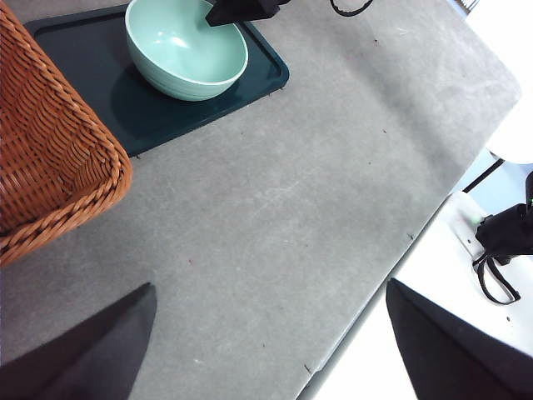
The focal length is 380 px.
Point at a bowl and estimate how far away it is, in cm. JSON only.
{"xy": [189, 58], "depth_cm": 43.0}
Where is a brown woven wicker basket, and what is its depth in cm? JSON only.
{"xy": [65, 170], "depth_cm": 30.4}
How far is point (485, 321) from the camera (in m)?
0.466
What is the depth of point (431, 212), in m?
0.513
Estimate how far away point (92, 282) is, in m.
0.294
